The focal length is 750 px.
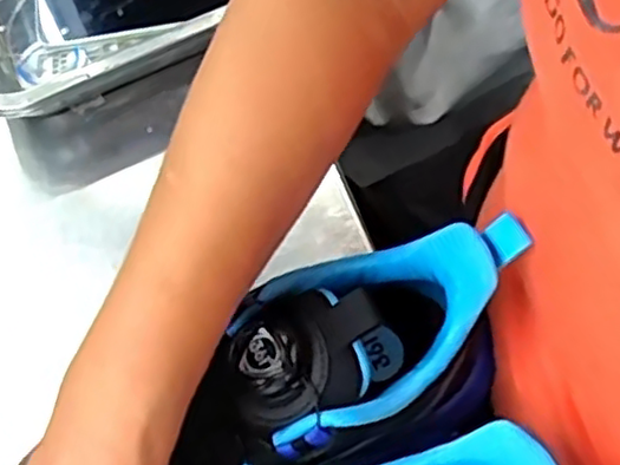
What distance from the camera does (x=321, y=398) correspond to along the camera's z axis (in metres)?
0.290

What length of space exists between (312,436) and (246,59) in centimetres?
13.9

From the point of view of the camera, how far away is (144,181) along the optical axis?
1.554ft

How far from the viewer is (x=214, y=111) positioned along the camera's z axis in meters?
0.269

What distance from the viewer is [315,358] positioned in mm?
293

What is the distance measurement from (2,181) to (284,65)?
284 millimetres

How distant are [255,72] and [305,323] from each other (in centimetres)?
10.0

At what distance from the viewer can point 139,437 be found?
0.240 meters

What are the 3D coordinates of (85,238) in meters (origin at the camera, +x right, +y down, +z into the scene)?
(-0.145, 0.003, 0.473)

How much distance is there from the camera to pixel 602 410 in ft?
1.006

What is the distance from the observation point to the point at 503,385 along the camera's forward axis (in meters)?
0.356

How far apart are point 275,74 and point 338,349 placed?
10.5 cm

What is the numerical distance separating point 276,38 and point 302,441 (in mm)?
149

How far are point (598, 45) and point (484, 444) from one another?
0.148 meters

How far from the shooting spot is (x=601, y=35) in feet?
0.670

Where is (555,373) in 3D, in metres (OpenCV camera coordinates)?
(0.097, 0.055, 0.324)

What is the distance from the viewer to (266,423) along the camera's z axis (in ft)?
0.966

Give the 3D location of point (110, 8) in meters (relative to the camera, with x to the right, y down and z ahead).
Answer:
(-0.138, -0.154, 0.492)
